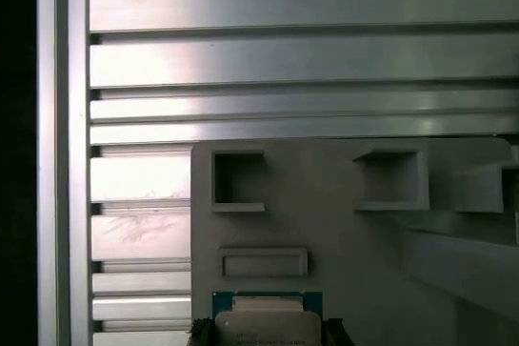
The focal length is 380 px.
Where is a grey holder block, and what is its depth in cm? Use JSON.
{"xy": [510, 185], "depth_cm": 23.2}
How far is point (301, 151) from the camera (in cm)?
25.6
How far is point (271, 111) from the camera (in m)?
0.263
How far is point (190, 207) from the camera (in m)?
0.256
